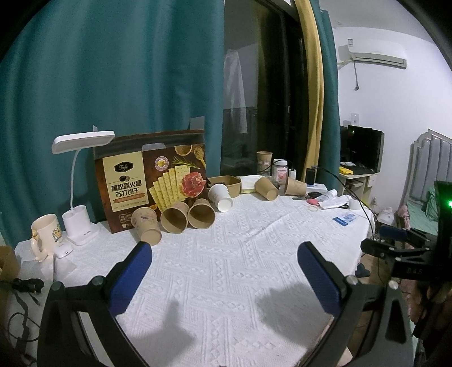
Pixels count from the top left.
<question>What is the position of the jar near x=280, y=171 expressed in the camera frame? Axes: x right, y down, z forward. Answer in cm.</question>
<answer>(26.0, -9.9, 76.9)</answer>
